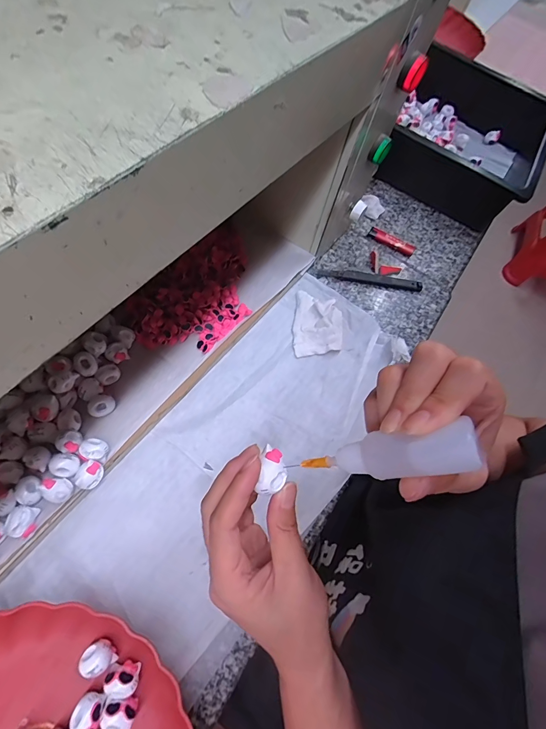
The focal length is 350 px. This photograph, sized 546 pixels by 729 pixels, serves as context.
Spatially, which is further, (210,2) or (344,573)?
(344,573)

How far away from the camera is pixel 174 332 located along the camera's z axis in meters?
0.409

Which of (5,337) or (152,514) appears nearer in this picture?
(5,337)

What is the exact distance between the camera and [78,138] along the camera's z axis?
0.498 ft

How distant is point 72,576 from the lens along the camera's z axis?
1.006ft

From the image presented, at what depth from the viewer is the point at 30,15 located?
0.589 ft

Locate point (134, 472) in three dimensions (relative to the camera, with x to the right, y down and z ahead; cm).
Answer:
(-14.3, 11.3, 35.5)

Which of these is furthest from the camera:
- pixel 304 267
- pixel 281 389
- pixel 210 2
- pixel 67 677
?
pixel 304 267

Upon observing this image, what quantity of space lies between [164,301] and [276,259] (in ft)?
0.557

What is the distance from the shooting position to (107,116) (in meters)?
0.159

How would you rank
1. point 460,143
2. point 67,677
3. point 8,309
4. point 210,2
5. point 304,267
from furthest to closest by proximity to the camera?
1. point 460,143
2. point 304,267
3. point 67,677
4. point 210,2
5. point 8,309

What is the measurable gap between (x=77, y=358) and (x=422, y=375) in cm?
32.5

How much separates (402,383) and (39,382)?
338 mm

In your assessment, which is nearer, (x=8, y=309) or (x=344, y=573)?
(x=8, y=309)

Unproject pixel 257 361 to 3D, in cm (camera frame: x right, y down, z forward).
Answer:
(-2.0, -0.3, 43.7)

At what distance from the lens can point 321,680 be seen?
0.193m

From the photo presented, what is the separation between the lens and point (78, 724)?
254mm

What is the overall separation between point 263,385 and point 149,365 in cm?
13.3

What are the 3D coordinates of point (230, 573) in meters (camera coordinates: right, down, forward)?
(-0.022, 0.108, 0.176)

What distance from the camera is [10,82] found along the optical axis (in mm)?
157

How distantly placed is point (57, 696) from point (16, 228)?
0.363m

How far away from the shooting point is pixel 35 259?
0.138 m

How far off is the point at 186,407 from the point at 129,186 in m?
0.272
